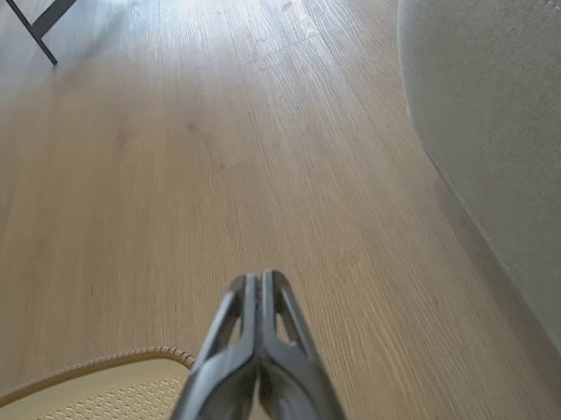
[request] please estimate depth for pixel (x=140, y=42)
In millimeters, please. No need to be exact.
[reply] 1206
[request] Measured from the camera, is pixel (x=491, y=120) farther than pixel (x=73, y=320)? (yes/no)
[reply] No
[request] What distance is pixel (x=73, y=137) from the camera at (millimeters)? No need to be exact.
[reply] 1021
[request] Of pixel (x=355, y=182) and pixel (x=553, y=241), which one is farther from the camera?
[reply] pixel (x=355, y=182)
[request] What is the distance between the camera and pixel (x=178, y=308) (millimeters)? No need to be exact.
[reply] 632
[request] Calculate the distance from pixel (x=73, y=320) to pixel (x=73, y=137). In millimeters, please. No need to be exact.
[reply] 503
